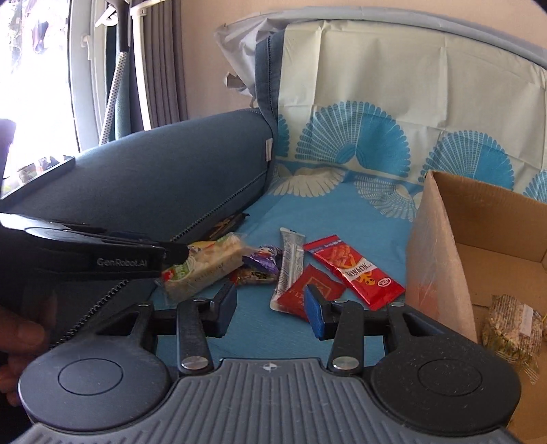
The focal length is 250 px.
The distance from the camera to the small red sachet at <295, 297> is 27 centimetres.
By my estimate, the silver stick at <291, 263> is 32 centimetres from the camera.
In the real scene, the long red packet at <352, 270> and the silver stick at <291, 263> are separated by 8 centimetres, point to point.
The estimated distance from the surface at <398, 141> to the cardboard box at <441, 273> is 44 centimetres.
The depth at the long red packet at <352, 270> is 32 centimetres.
The range from the camera to the cardboard box at <441, 273> is 15 centimetres.
Along the camera's viewing axis, the surface at <215, 54> is 76 centimetres out.
Comparing how far the purple wrapper at <263, 260> and the surface at <398, 141> are from the camera, the nearer is the purple wrapper at <263, 260>.
